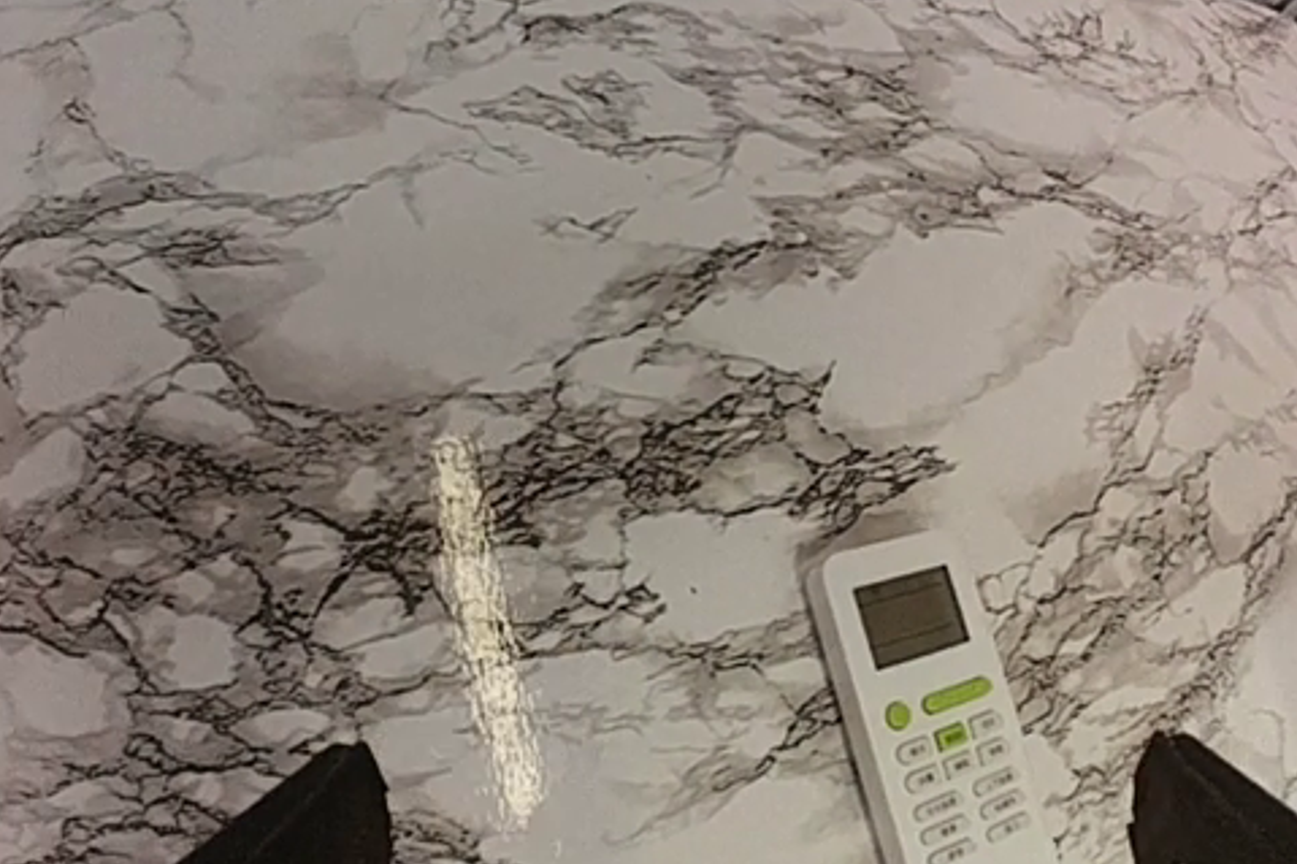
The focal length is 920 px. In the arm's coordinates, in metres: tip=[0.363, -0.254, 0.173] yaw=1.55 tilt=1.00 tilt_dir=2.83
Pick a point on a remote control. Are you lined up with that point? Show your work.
Remote control: pixel (916, 675)
Spot straight below the gripper: (529, 802)
Gap right in the image: about 0.114 m
Gap up in the image: about 0.039 m
Image right, in the arm's axes = (cos(yaw), sin(yaw)) = (cos(1.55), sin(1.55)) = (0.021, 1.000)
Image up, in the arm's axes = (-sin(yaw), cos(yaw)) = (-1.000, 0.021)
Move = gap right * image right + gap up * image up = 0.114 * (0.021, 1.000) + 0.039 * (-1.000, 0.021) = (-0.037, 0.115) m
New position = tip + move = (0.363, -0.254) + (-0.037, 0.115) = (0.326, -0.139) m
Distance to move = sqrt((-0.037)^2 + 0.115^2) = 0.121 m
Lined up (within 0.02 m)? 0.121 >= 0.02, so no
